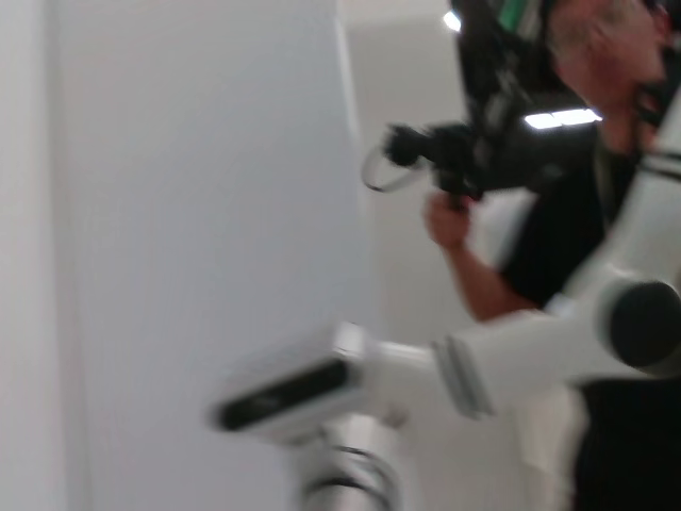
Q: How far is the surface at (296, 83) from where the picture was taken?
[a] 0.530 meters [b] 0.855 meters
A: [b] 0.855 meters
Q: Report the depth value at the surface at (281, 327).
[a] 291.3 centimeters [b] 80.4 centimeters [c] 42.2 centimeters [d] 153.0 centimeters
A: [b] 80.4 centimeters
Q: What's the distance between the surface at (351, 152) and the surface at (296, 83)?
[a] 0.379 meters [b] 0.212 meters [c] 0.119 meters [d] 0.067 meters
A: [c] 0.119 meters
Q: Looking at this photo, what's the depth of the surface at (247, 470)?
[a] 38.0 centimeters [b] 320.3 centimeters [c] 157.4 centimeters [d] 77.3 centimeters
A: [d] 77.3 centimeters
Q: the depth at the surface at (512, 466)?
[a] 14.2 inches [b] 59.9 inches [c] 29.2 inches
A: [b] 59.9 inches
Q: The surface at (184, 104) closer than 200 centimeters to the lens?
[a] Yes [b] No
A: [a] Yes
